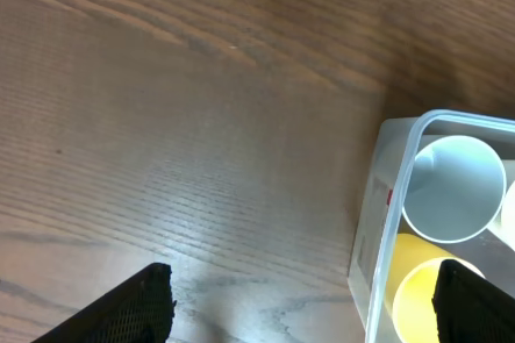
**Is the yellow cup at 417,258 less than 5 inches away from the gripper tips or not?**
Nope.

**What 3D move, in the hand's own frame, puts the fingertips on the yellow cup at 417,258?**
Right 3.5 inches, then down 4.8 inches, then forward 5.6 inches.

